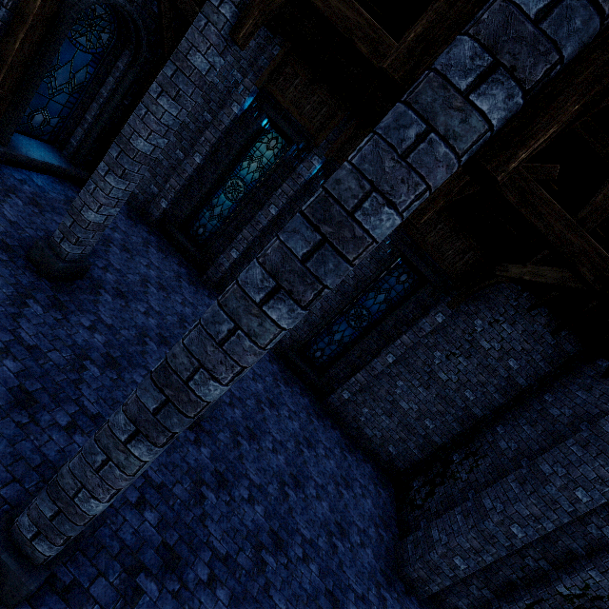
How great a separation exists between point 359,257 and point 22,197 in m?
8.94

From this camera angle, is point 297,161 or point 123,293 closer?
point 123,293

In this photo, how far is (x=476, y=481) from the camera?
8039 millimetres

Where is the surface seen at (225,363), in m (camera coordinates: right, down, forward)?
(-0.55, 0.41, 2.12)

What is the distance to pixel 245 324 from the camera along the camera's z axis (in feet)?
6.70

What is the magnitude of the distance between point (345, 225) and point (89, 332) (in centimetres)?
601

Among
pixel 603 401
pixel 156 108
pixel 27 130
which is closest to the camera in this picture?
pixel 156 108

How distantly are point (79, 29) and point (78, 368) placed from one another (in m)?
7.55

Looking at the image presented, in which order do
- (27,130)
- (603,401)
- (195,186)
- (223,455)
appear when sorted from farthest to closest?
(195,186)
(27,130)
(603,401)
(223,455)

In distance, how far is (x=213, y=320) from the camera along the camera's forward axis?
209cm

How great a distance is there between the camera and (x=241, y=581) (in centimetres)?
464

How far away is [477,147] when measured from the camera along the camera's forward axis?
1.66 metres

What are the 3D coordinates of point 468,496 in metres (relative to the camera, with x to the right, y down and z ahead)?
(4.23, 4.95, 7.86)

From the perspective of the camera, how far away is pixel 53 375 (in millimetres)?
4785

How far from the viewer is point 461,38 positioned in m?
1.57

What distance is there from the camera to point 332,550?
6.38m

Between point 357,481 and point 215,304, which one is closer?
point 215,304

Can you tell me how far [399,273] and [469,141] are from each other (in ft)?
27.4

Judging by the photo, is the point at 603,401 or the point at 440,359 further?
the point at 440,359

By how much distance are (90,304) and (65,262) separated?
3.12ft

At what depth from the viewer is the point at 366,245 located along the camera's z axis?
184 centimetres

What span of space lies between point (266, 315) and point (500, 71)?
1.81m

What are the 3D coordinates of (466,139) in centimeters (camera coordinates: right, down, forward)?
(86, -88, 162)
